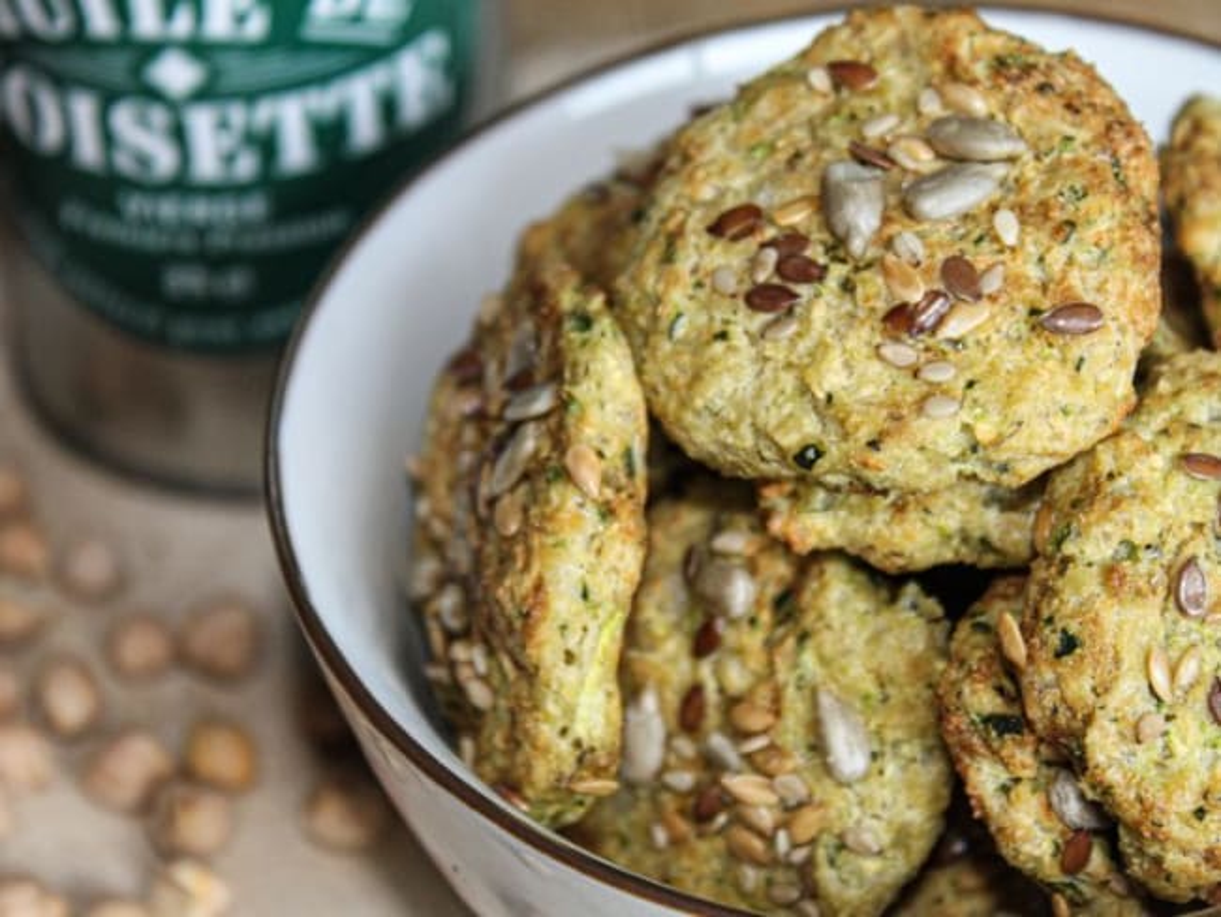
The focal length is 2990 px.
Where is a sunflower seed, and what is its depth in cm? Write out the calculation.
Pixel: (853, 203)
Edge pixels: (848, 160), (859, 256)
Size in pixels = √((859 - 848)² + (256 - 160)²) = 97 px
Real size ≈ 1.0 cm
Distance = focal length · real size / size in pixels = 2990 · 1.0 / 97 = 30.8 cm
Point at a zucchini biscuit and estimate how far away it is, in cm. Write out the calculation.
Pixel: (536, 540)
Edge pixels: (530, 810), (541, 258)
Size in pixels = √((541 - 530)² + (810 - 258)²) = 552 px
Real size ≈ 5.9 cm
Distance = focal length · real size / size in pixels = 2990 · 5.9 / 552 = 32.0 cm
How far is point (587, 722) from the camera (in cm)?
31.4
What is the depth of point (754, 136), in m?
0.332
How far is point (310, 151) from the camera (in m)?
0.428
